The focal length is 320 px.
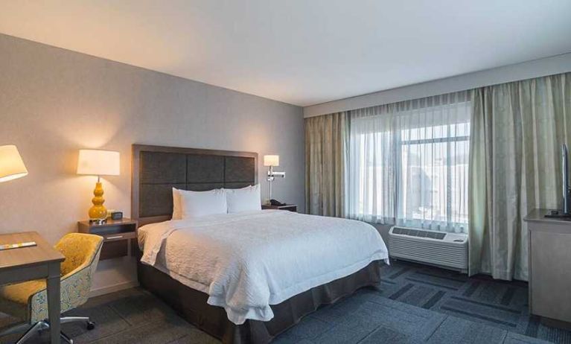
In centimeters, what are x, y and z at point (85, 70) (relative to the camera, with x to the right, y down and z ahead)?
(-221, -112, 354)

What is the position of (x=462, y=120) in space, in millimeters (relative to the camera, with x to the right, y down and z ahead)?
(2433, -700, 4391)

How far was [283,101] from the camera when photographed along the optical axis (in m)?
5.79

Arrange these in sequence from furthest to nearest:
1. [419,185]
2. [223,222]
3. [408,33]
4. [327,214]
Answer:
1. [327,214]
2. [419,185]
3. [223,222]
4. [408,33]

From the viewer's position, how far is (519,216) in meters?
3.87

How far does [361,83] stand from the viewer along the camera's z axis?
4668 mm

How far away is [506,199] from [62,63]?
17.5ft

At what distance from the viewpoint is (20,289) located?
7.94 ft

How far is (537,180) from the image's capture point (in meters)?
3.76

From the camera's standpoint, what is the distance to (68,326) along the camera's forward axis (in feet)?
9.30

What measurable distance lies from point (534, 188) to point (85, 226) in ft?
16.5

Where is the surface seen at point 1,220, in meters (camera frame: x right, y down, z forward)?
(-2.68, 0.45, 3.02)

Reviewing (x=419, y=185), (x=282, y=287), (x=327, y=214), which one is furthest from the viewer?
(x=327, y=214)

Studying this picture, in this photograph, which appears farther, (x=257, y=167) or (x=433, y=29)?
(x=257, y=167)

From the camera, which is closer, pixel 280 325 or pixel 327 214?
pixel 280 325

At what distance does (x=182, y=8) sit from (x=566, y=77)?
163 inches

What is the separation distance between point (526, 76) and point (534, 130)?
2.14 ft

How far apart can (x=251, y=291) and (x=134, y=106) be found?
283 centimetres

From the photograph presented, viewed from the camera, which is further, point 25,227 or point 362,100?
point 362,100

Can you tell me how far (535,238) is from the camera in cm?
291

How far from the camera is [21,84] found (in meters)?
3.14

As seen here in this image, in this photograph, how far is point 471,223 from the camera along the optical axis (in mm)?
4207

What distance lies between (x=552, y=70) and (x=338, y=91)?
2.65m
